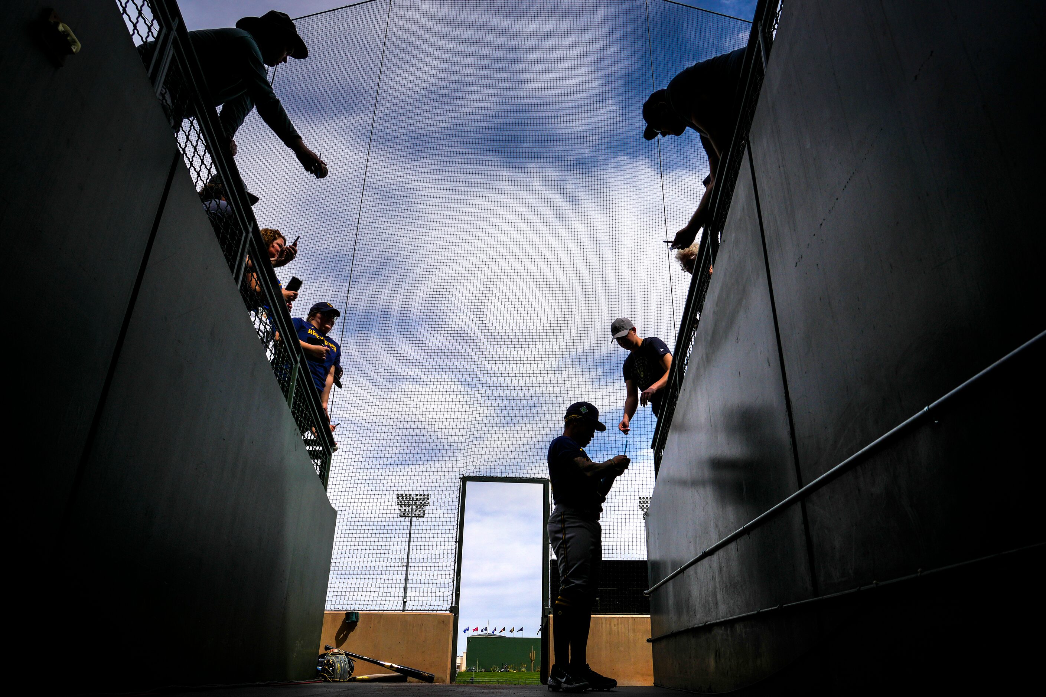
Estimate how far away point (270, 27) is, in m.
2.78
